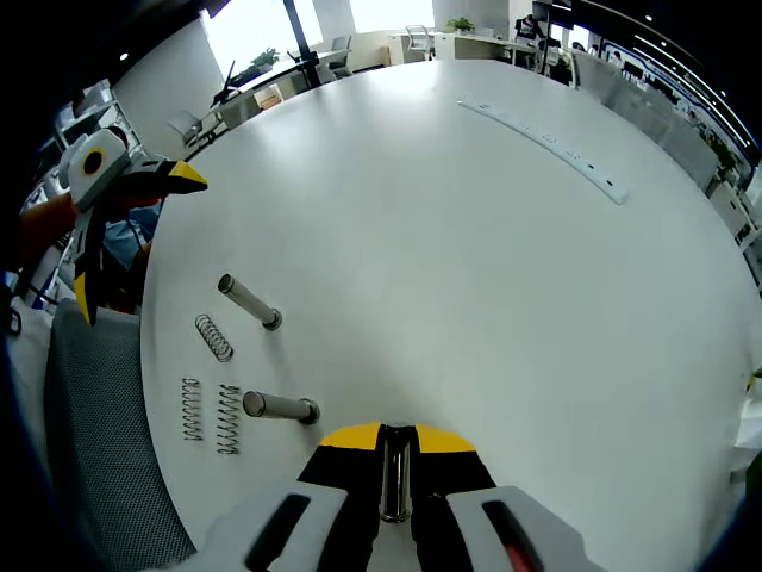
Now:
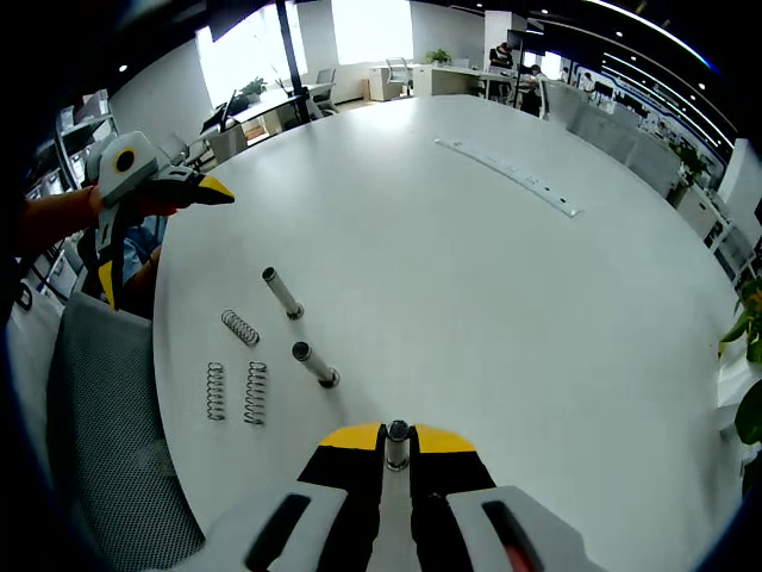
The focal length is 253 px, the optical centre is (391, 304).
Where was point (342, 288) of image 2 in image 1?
[329, 291]
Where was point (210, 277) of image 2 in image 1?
[192, 269]
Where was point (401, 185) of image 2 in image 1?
[415, 152]
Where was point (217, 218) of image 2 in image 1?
[209, 201]
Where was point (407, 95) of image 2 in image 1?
[429, 61]
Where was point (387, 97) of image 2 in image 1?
[408, 62]
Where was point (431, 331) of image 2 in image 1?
[441, 359]
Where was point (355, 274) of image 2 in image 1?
[347, 271]
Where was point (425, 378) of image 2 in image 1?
[427, 423]
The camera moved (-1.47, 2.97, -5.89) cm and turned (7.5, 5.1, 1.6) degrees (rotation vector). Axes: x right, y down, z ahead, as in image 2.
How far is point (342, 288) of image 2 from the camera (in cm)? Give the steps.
Match in image 1: (329, 291)
Lens distortion: small
Corrected for the turn = (329, 291) rotated by (-7.5, -5.1, -1.6) degrees = (304, 326)
Parallax in x = 304 - 342 = -38 px
Pixels from centre = 304 - 391 = -87 px
Depth = (focal length * move right - pixels from centre * move ahead) / parallax = (253 * (-1.47) - (-87) * (-5.89)) / (-38) = (-371.91 - 512.43) / (-38) = -884.34 / (-38) = 23.3 cm
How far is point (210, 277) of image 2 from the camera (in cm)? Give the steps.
Match in image 1: (192, 269)
Lens distortion: too large to triangulate
Depth: about 26.1 cm
